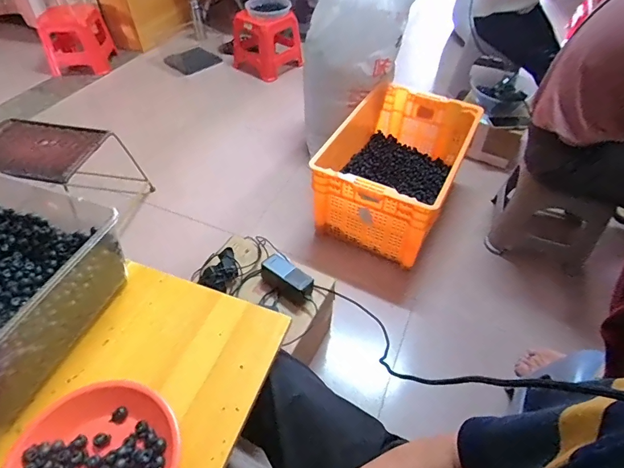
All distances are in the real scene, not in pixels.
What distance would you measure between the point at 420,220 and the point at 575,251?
66.6 centimetres

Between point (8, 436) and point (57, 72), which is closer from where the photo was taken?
point (8, 436)

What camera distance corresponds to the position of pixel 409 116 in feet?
4.876

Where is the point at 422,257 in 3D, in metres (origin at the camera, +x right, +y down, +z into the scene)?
(0.376, 0.080, 1.342)

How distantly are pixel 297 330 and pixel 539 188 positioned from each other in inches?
35.81

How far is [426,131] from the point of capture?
1480mm

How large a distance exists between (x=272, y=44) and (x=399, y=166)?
111.3 cm

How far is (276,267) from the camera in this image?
93.1 centimetres

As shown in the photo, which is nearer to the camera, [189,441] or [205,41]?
[189,441]

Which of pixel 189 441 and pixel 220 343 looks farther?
pixel 220 343

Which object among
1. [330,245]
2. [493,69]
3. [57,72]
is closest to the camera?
[330,245]

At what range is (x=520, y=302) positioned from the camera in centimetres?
134.6

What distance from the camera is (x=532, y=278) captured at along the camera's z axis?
134.2 centimetres

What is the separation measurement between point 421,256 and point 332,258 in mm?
310

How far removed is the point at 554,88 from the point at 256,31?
1.547 metres

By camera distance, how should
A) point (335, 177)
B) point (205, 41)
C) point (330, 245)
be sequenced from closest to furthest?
point (335, 177), point (330, 245), point (205, 41)

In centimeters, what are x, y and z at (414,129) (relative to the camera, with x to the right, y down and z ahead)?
(39.1, -39.8, 150.5)

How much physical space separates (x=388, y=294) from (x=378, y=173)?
45.1 centimetres

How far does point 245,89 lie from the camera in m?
2.236

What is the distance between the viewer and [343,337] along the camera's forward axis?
1124 mm

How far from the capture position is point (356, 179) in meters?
1.089

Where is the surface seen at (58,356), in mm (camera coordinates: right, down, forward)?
(-351, 170, 547)

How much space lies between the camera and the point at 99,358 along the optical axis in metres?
0.560
